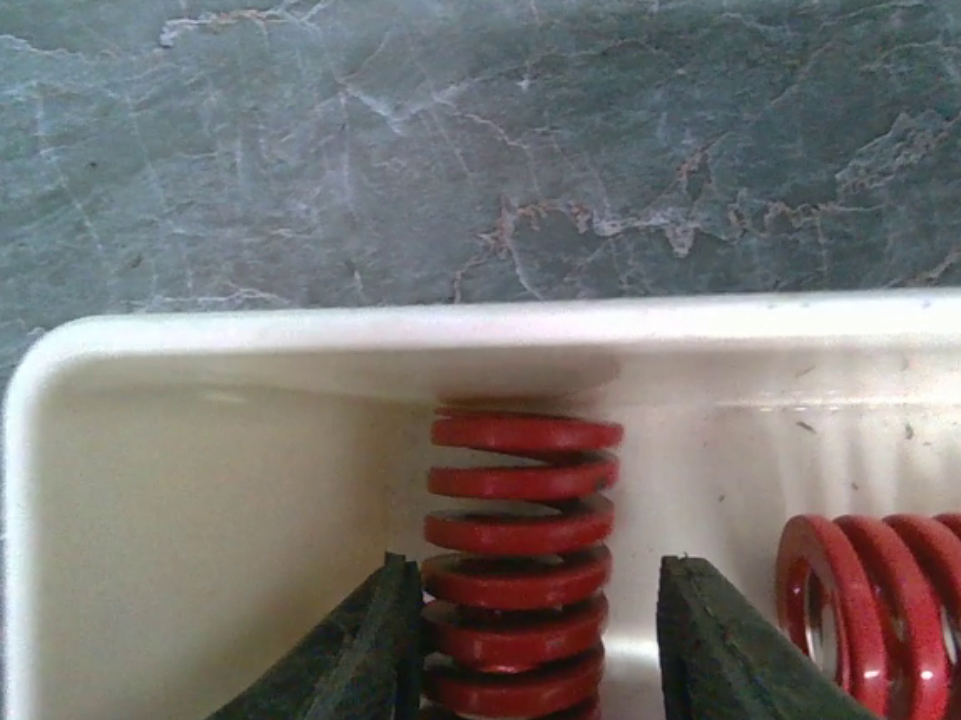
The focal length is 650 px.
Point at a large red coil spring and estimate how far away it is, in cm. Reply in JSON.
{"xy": [520, 480], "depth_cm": 8.8}
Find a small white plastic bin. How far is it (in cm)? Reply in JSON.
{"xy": [218, 344], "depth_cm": 5.3}
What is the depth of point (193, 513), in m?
0.072
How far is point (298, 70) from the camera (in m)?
0.128
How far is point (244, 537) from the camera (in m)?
0.080
